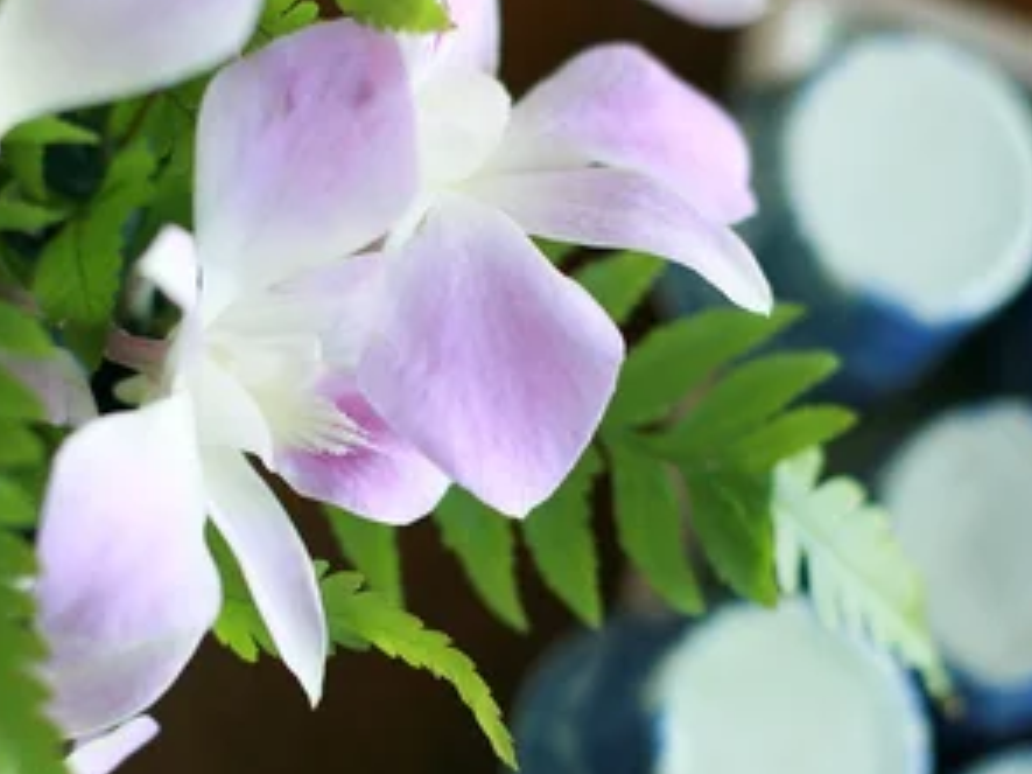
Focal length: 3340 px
* **length of the orchid flower at <253, 351>:** 7.0 cm.
* **depth reading for the blue and white ceramic cup at <715, 772>:** 63.6 cm.
* **the orchid flower at <253, 351> observed depth:** 36.4 cm.
